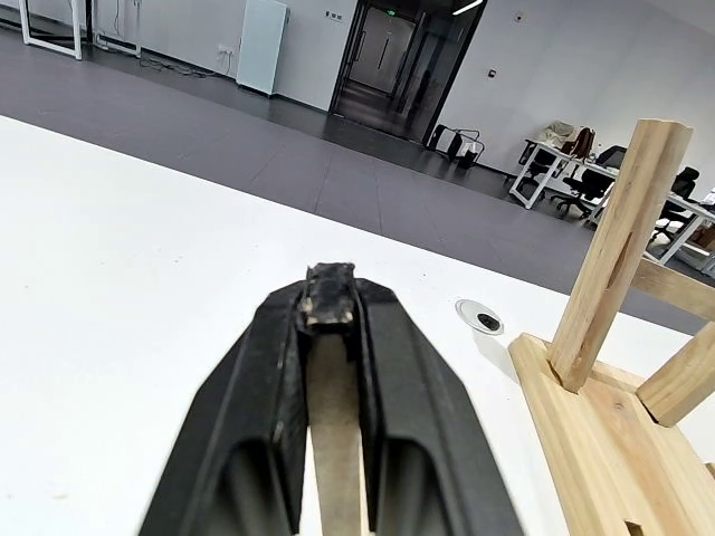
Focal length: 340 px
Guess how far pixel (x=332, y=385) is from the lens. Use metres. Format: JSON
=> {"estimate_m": 0.075}
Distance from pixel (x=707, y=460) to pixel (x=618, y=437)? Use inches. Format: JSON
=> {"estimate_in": 5.4}
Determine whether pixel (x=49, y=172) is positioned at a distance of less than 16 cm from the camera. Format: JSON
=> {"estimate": false}
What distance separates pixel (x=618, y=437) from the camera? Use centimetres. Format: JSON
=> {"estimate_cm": 28.7}
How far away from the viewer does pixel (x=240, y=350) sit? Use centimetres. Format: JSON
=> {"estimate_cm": 6.7}
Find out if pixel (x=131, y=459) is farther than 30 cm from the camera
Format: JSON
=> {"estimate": false}
